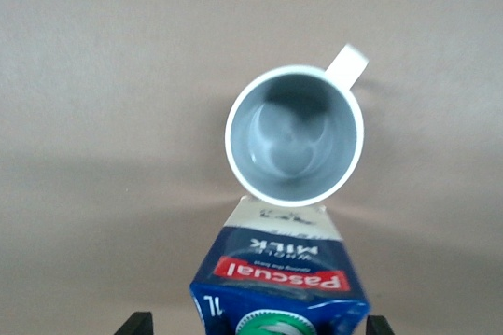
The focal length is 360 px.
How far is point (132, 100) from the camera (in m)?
0.30
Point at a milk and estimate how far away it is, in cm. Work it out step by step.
Position in the image: (277, 291)
Edge pixels: (196, 306), (364, 316)
Span in the image = √((364 − 196)² + (316 − 306)²) = 168 px
True span ≈ 6.6 cm
Depth = focal length × true span / span in the image = 360 × 6.6 / 168 = 14.1 cm
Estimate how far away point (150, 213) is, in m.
0.32
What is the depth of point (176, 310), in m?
0.34
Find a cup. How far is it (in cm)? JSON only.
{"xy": [295, 135], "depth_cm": 30.7}
